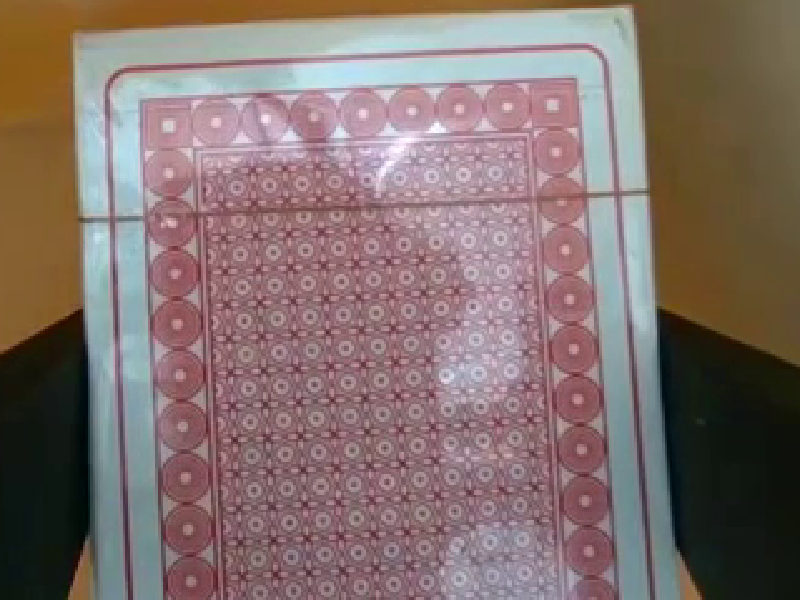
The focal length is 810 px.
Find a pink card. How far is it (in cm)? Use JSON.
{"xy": [379, 470], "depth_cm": 8.9}
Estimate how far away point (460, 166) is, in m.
0.092
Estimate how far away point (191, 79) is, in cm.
9.1
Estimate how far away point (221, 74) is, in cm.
9.1
